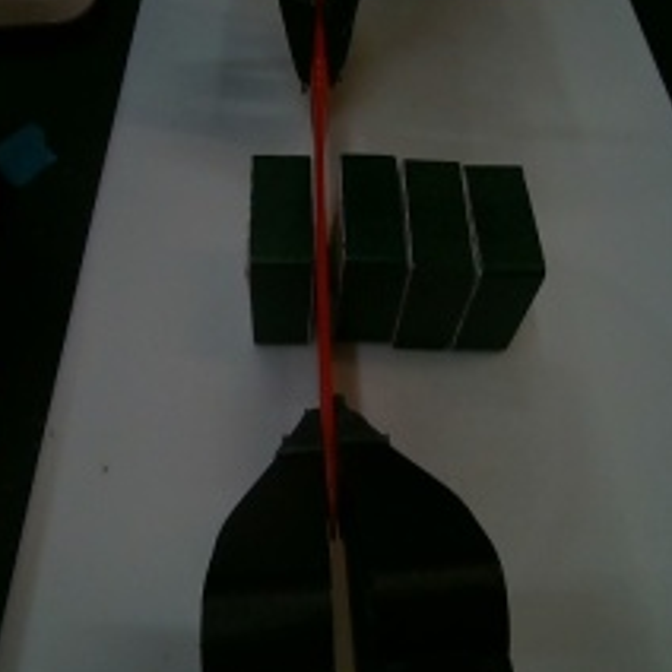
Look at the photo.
Which one is more in the foreground, the point at column 169, row 309 or the point at column 385, row 33? point at column 169, row 309
What's the camera's distance to the point at column 543, row 464, in inches? Number only. 6.4
For the log: distance between the point at column 594, row 302 and the point at column 385, row 33, in inches? Number only. 5.4
What is the depth value of the point at column 546, row 223, in inches? Number only. 8.0
how far away is the point at column 594, row 302 from the camera in this shot
[inches] Number only. 7.4
How far is the point at column 122, row 217 from me, looking through this camera, in inches? Number only. 7.2
